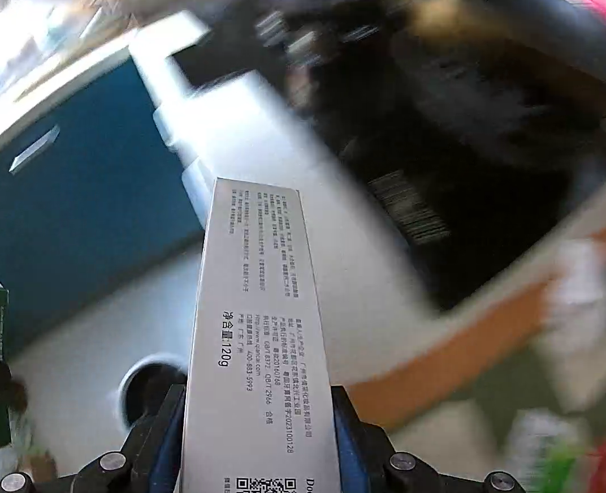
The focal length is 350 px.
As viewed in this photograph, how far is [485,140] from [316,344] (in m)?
0.296

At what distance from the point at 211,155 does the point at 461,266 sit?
255 mm

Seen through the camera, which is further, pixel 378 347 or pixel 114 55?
pixel 114 55

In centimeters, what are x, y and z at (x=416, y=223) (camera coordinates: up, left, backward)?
(2.0, -9.1, -27.7)

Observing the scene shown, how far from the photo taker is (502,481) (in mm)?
61

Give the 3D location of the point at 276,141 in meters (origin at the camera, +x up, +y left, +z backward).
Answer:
(0.105, 0.024, -0.345)

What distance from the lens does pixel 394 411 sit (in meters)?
0.202

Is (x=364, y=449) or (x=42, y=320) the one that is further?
(x=42, y=320)

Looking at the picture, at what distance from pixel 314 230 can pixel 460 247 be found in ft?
0.388

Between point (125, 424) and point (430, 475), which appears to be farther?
point (125, 424)

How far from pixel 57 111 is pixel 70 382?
968 mm

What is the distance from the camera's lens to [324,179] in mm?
312

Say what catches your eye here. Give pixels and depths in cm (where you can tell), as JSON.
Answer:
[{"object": "toothpaste carton", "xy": [262, 419], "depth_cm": 9.1}, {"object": "crumpled white tissue", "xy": [581, 283]}, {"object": "round bin", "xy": [146, 379], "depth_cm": 77.2}, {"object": "green-white sachet", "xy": [548, 453], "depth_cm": 17.1}]

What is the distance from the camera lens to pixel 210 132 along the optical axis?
1.210 feet

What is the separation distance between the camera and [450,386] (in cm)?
20.7

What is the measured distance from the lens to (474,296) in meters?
0.238

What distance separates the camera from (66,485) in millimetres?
52

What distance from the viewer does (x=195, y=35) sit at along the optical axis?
1.674 feet
